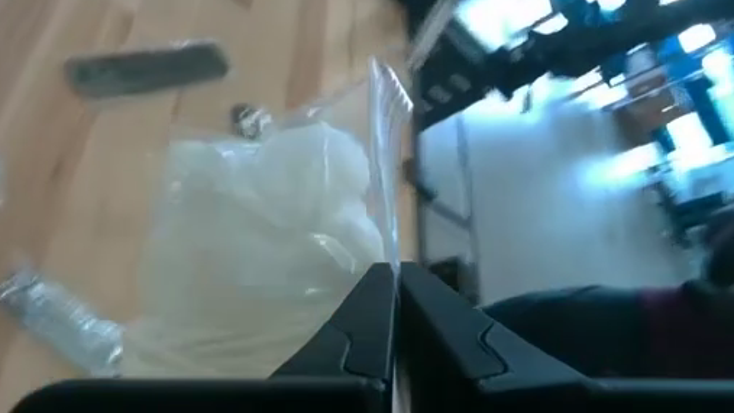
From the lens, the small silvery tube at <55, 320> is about 0.24 meters away.
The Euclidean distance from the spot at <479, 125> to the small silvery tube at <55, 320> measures 2.76 meters.
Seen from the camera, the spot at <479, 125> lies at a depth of 2.81 meters.
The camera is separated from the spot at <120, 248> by 0.27 meters.
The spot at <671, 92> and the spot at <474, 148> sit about 2.85 meters from each other.
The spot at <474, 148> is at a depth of 2.65 meters.
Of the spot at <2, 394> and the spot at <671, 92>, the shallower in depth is the spot at <2, 394>.
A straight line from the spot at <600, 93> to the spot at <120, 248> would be 5.27 meters long.
